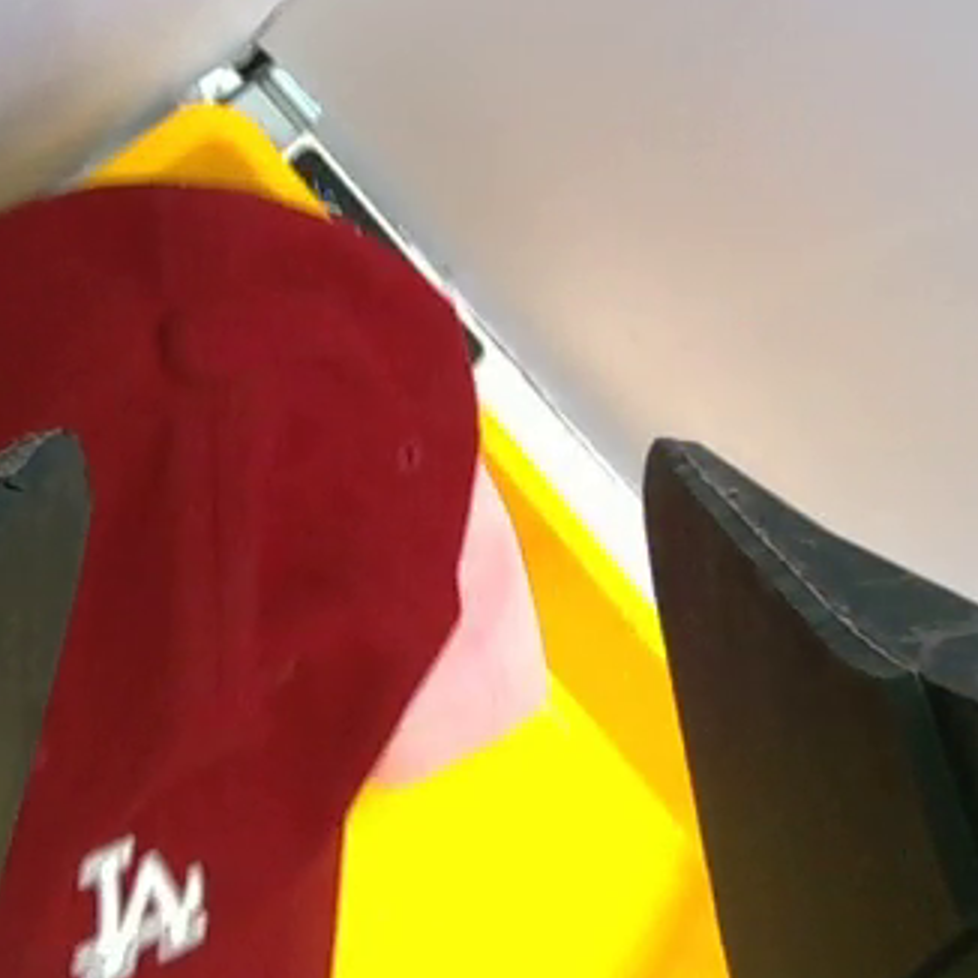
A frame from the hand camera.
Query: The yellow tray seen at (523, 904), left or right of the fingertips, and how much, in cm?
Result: Should be 4.8 cm to the right.
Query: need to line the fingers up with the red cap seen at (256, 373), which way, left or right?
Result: Left.
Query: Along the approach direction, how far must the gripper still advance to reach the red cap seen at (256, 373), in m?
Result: That'd be 0.067 m.
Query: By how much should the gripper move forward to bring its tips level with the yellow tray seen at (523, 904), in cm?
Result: 2.5 cm more.
